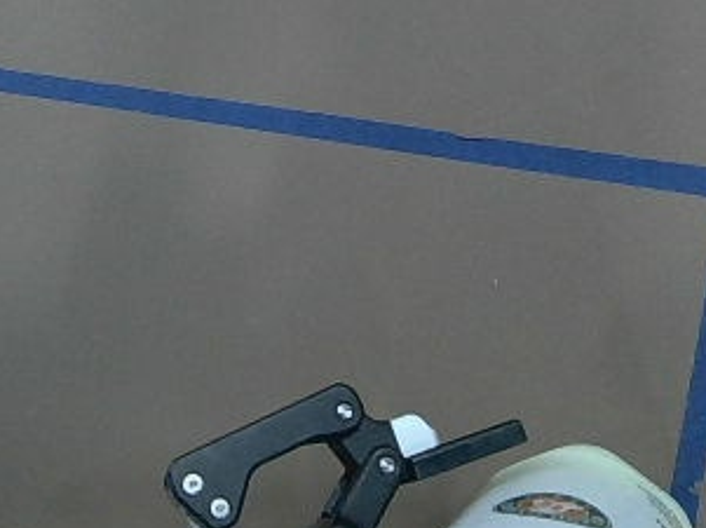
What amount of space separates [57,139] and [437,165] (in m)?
0.166

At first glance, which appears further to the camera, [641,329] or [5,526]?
[5,526]

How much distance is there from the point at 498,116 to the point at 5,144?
0.701 feet

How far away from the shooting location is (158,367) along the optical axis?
439 millimetres

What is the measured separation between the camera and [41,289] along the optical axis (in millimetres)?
456

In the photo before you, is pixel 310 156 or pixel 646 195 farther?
pixel 310 156

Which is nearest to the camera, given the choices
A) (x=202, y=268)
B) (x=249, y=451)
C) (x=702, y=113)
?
(x=249, y=451)

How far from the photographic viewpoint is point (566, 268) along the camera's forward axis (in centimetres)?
39.2

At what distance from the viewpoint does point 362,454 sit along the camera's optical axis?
31.0cm

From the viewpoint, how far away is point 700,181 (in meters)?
0.379

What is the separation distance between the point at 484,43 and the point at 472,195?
0.057 meters

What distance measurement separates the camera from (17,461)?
45.9 centimetres

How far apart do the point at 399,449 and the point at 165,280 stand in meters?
0.161

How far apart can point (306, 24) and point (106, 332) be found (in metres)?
0.151

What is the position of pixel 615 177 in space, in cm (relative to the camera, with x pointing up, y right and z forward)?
(3.1, 9.2, 38.7)

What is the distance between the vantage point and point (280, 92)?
42.4 centimetres

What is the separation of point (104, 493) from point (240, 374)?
80 millimetres

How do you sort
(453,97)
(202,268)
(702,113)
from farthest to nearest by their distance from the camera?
(202,268) → (453,97) → (702,113)

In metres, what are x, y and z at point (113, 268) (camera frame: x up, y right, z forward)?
(-0.002, -0.100, 0.446)

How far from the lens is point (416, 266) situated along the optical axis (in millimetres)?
408

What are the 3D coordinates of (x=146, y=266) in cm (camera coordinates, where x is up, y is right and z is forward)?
(-0.1, -8.5, 44.1)

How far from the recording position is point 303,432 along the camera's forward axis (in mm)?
304

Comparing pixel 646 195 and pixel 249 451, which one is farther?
pixel 646 195
